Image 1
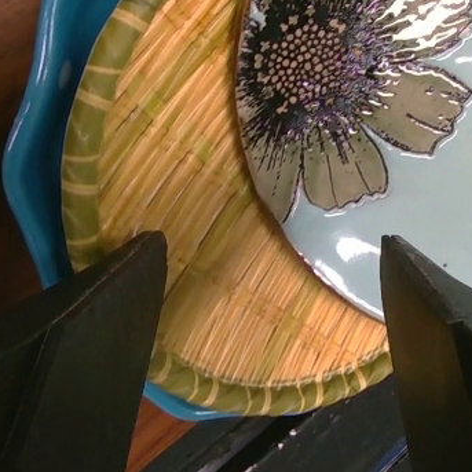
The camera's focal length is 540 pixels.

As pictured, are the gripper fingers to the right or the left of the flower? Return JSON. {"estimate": "left"}
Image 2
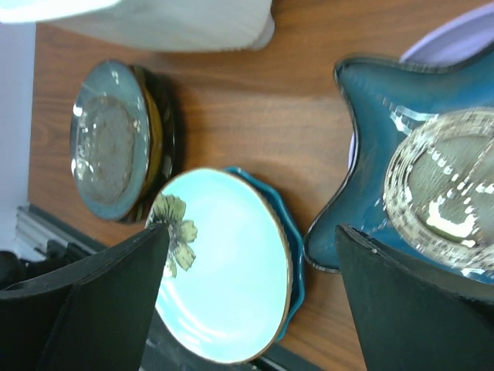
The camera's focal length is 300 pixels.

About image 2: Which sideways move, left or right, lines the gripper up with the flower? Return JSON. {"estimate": "left"}
